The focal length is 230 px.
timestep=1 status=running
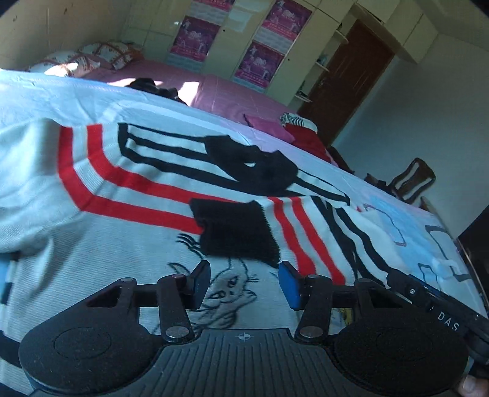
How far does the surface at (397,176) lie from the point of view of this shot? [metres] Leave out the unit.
2.3

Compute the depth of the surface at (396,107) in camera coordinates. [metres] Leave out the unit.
2.4

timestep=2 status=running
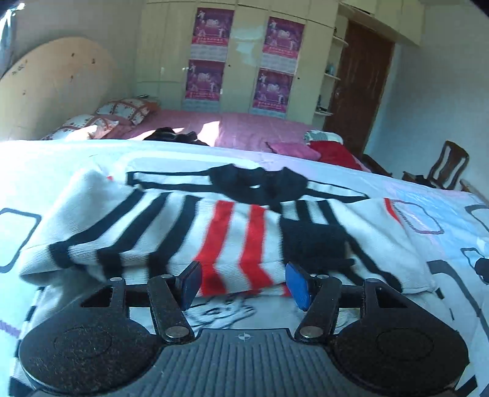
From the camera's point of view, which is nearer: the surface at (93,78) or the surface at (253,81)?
surface at (93,78)

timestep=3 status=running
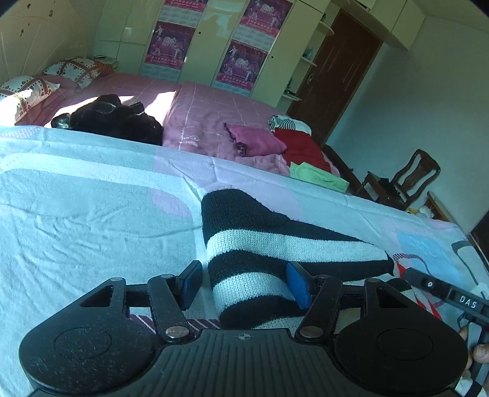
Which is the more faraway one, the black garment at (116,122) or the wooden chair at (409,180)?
wooden chair

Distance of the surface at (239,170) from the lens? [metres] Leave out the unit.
0.3

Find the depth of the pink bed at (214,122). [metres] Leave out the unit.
1.0

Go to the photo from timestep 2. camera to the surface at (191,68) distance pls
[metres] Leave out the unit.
2.1

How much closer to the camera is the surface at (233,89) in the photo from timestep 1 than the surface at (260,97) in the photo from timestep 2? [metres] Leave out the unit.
0.8

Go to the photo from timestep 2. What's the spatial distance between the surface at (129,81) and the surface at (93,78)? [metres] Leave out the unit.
0.7

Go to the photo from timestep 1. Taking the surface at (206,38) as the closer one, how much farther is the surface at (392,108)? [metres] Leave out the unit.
0.6

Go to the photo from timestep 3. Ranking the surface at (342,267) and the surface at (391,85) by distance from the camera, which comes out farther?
surface at (391,85)

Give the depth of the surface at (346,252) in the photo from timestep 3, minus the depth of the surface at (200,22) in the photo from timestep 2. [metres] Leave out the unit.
-1.6

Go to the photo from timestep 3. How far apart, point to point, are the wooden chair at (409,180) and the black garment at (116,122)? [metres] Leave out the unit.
2.6

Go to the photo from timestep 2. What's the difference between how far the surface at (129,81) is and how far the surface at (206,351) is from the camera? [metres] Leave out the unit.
1.8

